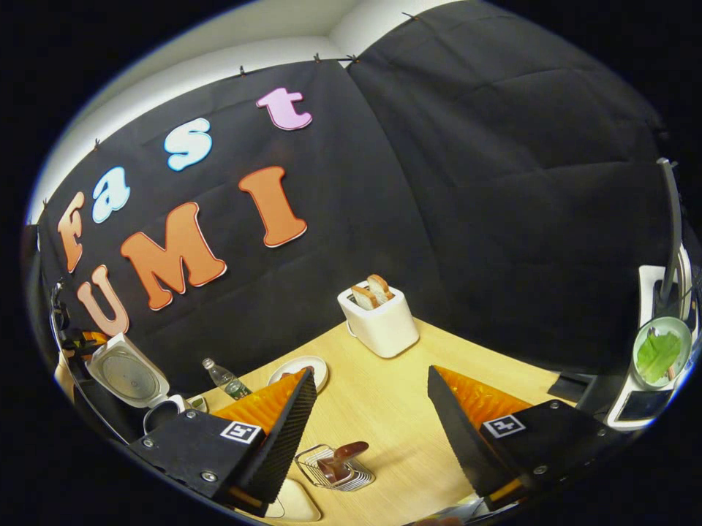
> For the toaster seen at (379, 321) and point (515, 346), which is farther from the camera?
point (515, 346)
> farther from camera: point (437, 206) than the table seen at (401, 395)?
yes
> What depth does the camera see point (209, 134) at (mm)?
about 639 millimeters
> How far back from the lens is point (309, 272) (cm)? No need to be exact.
about 86 centimeters
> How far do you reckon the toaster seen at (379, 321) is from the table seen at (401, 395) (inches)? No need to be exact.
about 8 inches
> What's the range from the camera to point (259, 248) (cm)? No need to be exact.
about 78 centimeters
